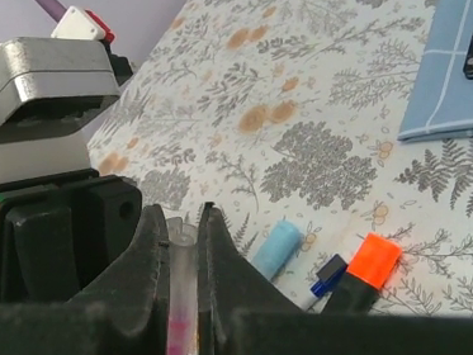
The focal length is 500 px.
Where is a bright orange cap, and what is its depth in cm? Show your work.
Pixel: (373, 264)
Edges: (363, 281), (387, 239)
Size in the image = √((387 - 363)² + (281 - 239)²) = 48 px
Actual size ≈ 3.3 cm
Depth = focal length · actual size / size in the image = 500 · 3.3 / 48 = 34.4 cm
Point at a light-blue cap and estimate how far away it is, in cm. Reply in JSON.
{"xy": [283, 242], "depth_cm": 39.7}
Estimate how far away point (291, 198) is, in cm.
44.3
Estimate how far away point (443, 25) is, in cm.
42.2
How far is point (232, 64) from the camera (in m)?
0.66
